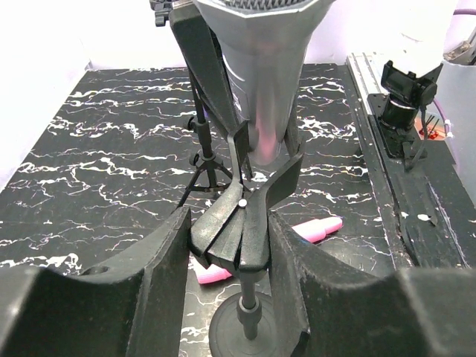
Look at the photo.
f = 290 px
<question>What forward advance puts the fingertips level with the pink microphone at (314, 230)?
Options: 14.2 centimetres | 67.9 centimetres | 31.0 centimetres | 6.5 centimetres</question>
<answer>14.2 centimetres</answer>
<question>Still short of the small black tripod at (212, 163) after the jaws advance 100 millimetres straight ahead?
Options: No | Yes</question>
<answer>Yes</answer>
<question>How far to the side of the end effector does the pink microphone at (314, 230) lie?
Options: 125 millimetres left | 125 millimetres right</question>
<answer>125 millimetres right</answer>
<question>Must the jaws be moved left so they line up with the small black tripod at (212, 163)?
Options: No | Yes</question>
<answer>Yes</answer>
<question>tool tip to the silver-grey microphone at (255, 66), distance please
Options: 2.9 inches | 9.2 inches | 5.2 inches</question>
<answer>2.9 inches</answer>
